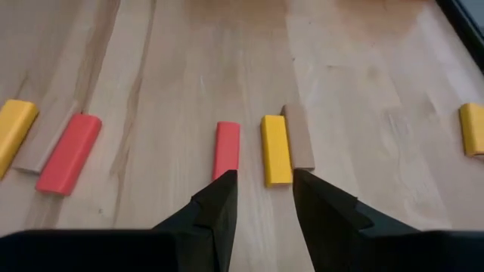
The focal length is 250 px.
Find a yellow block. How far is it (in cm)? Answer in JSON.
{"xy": [277, 173], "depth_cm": 23.5}
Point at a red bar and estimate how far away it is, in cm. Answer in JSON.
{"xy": [63, 168], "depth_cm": 20.9}
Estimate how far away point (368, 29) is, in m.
0.38
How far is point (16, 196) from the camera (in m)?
0.21
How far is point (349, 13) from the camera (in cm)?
39.2
